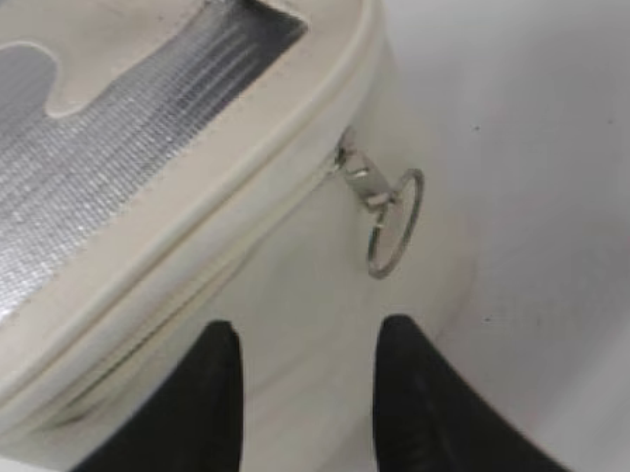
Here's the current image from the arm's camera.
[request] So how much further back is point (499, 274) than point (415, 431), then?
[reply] 167 mm
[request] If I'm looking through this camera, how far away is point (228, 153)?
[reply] 127 mm
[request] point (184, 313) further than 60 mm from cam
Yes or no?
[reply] yes
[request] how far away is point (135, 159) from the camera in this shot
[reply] 140 mm
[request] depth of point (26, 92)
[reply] 169 mm
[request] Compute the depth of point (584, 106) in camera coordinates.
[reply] 269 mm
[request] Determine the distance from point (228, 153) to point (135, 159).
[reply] 25 mm
